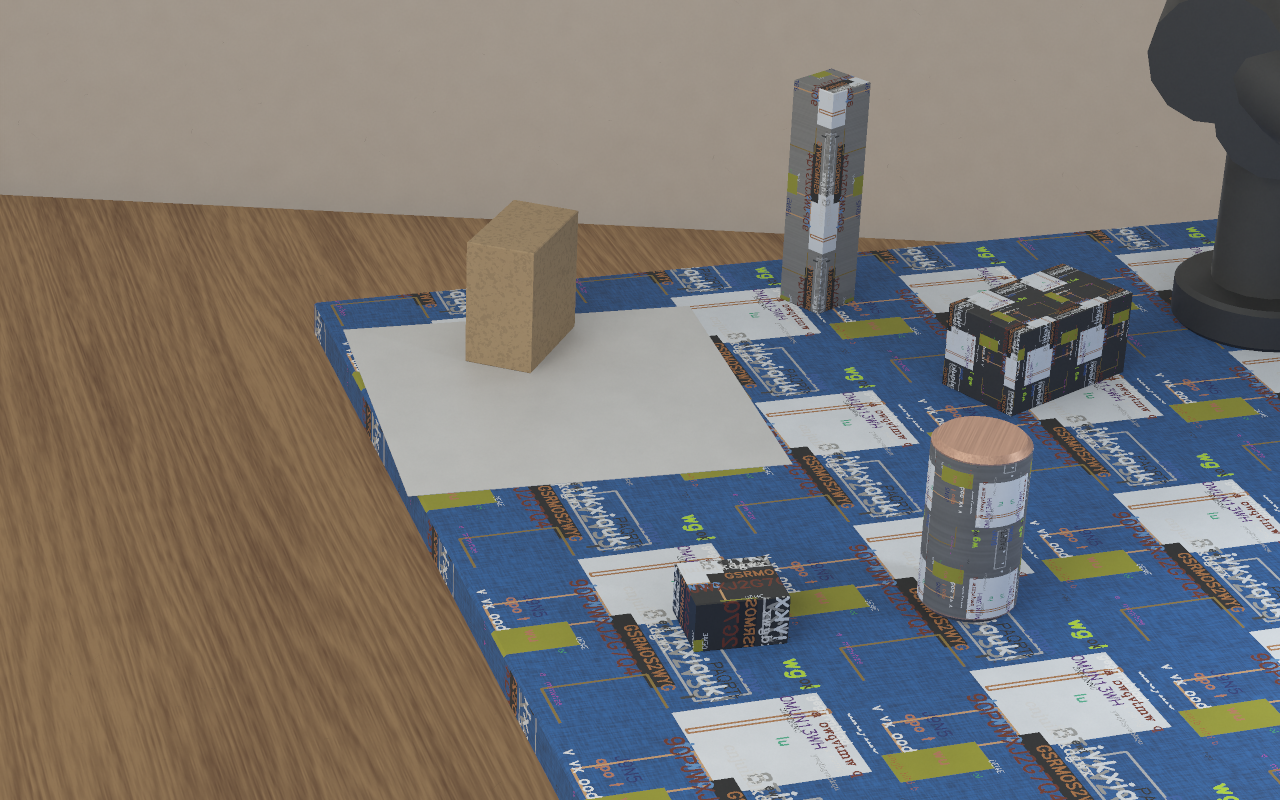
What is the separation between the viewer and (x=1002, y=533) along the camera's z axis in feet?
6.139

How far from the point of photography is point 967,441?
6.121ft

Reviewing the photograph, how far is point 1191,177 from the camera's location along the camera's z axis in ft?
14.931

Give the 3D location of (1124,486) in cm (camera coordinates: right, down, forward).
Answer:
(34.8, 6.2, 208.5)

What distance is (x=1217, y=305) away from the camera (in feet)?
7.554

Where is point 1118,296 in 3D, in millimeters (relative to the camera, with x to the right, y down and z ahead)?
(366, -79, 2221)

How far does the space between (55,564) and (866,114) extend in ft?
5.314

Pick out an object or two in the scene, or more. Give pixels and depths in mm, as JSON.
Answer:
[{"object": "can", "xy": [974, 518], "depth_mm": 1863}]

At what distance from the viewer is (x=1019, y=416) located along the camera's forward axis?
2.182m

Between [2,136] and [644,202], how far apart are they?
3.347 feet

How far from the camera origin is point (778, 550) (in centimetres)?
197.9

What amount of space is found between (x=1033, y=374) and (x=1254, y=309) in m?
0.227

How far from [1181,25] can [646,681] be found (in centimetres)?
73.7

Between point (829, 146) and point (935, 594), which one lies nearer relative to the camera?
point (935, 594)

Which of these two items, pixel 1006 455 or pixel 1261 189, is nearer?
pixel 1006 455

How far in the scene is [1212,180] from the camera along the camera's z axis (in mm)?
4552

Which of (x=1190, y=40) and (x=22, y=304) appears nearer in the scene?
(x=1190, y=40)

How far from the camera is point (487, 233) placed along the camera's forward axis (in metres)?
2.203
